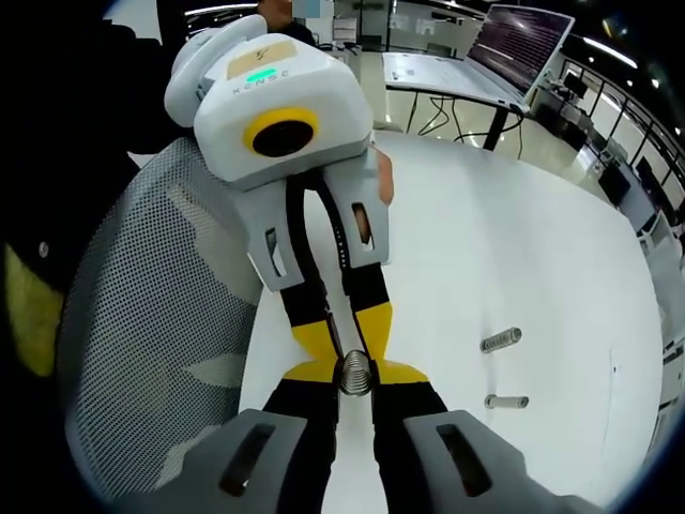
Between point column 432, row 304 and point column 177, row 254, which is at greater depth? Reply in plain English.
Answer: Of the two, point column 432, row 304 and point column 177, row 254, the farther is point column 432, row 304.
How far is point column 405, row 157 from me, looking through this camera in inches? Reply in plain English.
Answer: The estimated depth of point column 405, row 157 from the camera is 14.2 in.
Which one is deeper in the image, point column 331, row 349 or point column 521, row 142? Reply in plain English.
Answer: Of point column 521, row 142 and point column 331, row 349, the one sitting further away is point column 521, row 142.
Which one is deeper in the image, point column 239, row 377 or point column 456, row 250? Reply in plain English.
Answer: Of point column 456, row 250 and point column 239, row 377, the more distant from the viewpoint is point column 456, row 250.
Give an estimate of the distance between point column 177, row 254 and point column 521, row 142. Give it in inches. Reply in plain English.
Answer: Measured point to point, point column 177, row 254 and point column 521, row 142 are 126.8 in apart.
